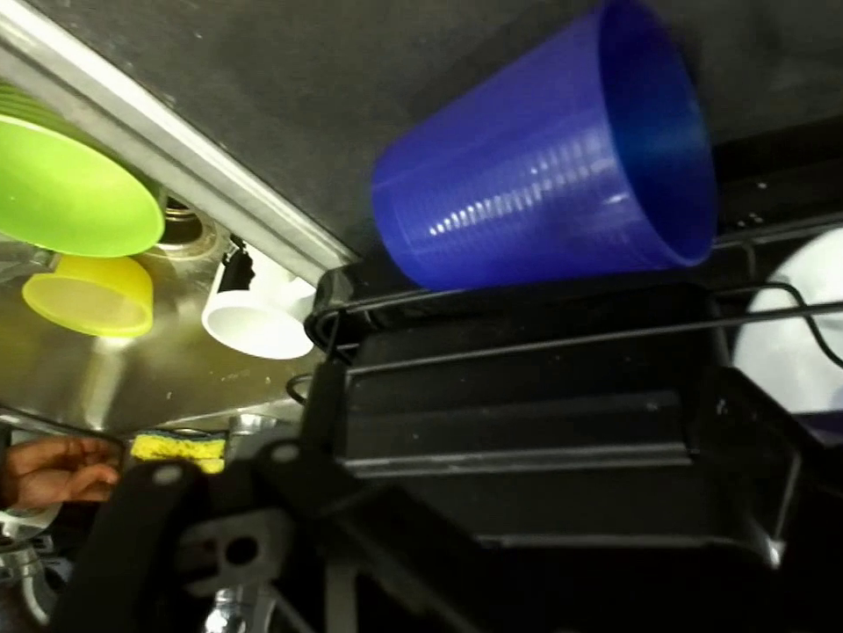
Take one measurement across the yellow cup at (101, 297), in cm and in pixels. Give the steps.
Real size ≈ 12.0 cm
Endpoints: (22, 296), (153, 298)
Size in pixels = √((153 − 22)² + (298 − 296)²) = 131 px
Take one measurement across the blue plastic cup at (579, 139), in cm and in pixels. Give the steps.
Real size ≈ 11.2 cm
Endpoints: (376, 161), (705, 127)
Size in pixels = √((705 − 376)² + (161 − 127)²) = 331 px
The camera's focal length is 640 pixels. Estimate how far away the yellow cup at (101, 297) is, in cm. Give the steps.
Distance from the camera = focal length × real size ÷ size in pixels = 640 × 12.0 ÷ 131 = 58.6 cm
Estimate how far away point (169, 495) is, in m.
0.100
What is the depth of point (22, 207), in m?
0.420
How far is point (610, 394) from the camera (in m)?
0.205
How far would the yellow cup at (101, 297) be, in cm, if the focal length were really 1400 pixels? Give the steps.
Distance from the camera = focal length × real size ÷ size in pixels = 1400 × 12.0 ÷ 131 = 128.2 cm
